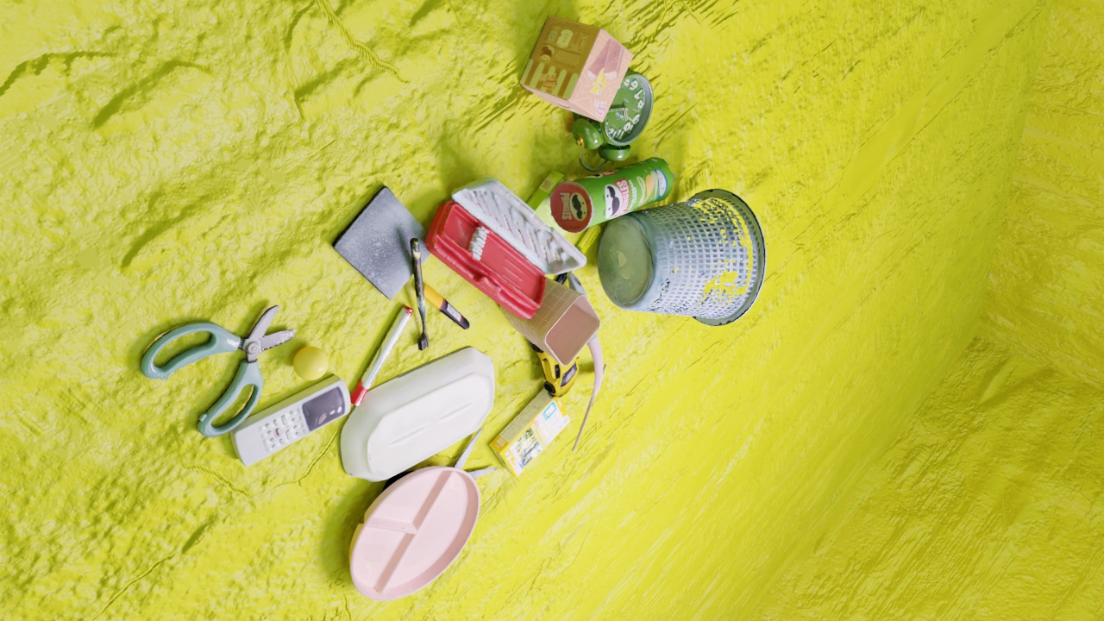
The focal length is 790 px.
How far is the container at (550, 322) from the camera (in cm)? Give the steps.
Opposite edges: (501, 310), (567, 365)
Physical span across the view ≈ 12.5 cm
Span in the image = sqrt((567 - 501)^2 + (365 - 310)^2) = 86 px
Distance = focal length * physical span / span in the image = 790 * 12.5 / 86 = 114.8 cm
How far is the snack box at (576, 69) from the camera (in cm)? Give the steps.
Opposite edges: (533, 48), (620, 85)
Physical span across the view ≈ 12.0 cm
Span in the image = sqrt((620 - 533)^2 + (85 - 48)^2) = 95 px
Distance = focal length * physical span / span in the image = 790 * 12.0 / 95 = 99.8 cm
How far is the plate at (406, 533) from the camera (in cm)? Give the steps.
Opposite edges: (465, 471), (361, 593)
Physical span across the view ≈ 24.1 cm
Span in the image = sqrt((465 - 361)^2 + (593 - 471)^2) = 160 px
Distance = focal length * physical span / span in the image = 790 * 24.1 / 160 = 119.0 cm
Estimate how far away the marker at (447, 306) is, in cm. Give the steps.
Opposite edges: (424, 289), (469, 327)
Physical span across the view ≈ 8.1 cm
Span in the image = sqrt((469 - 424)^2 + (327 - 289)^2) = 59 px
Distance = focal length * physical span / span in the image = 790 * 8.1 / 59 = 108.5 cm
